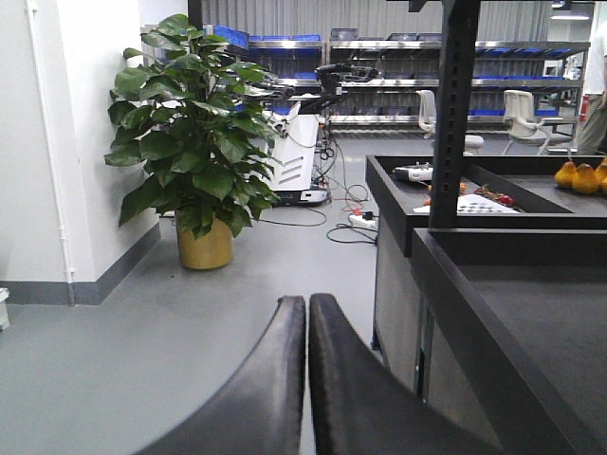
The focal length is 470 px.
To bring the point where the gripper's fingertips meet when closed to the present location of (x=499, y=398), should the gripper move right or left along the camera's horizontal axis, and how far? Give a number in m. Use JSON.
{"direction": "right", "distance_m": 0.231}

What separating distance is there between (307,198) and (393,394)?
3.73 metres

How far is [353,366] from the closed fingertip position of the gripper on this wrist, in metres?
0.04

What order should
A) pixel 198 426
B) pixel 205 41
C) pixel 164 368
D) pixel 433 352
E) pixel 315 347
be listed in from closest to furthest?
pixel 198 426 → pixel 315 347 → pixel 433 352 → pixel 164 368 → pixel 205 41

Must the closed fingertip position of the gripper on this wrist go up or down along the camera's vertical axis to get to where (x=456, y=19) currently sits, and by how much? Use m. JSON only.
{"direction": "up", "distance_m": 0.384}

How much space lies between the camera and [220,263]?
2598 mm

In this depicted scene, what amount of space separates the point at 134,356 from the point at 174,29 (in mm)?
1507

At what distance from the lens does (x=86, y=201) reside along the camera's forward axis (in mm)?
1999

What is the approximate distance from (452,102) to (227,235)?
1888 mm

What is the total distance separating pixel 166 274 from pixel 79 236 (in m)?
0.59

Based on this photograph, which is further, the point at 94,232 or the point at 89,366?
the point at 94,232

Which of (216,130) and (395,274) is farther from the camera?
(216,130)

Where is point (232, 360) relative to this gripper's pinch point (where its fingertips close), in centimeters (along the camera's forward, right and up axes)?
(166.6, -25.9, -53.2)

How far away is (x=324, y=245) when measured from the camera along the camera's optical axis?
300.6 cm

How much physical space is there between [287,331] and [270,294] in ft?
7.42

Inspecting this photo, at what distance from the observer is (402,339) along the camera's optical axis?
4.418ft

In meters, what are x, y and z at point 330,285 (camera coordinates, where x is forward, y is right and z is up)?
(2.430, 0.151, -0.379)

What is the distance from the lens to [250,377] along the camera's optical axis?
8.1cm

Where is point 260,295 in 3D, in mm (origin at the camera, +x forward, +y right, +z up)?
(2320, -202, -409)

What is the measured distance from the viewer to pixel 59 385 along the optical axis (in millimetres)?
1638

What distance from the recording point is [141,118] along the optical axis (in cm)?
218.9

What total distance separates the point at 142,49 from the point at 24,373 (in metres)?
1.84

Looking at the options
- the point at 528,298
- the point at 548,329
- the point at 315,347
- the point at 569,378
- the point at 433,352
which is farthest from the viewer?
the point at 433,352

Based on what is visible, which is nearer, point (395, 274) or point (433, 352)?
point (433, 352)

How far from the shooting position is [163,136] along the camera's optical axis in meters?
1.99

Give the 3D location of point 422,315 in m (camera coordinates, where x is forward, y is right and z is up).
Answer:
(1.081, 0.278, -0.236)

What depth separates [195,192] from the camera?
2.12 meters
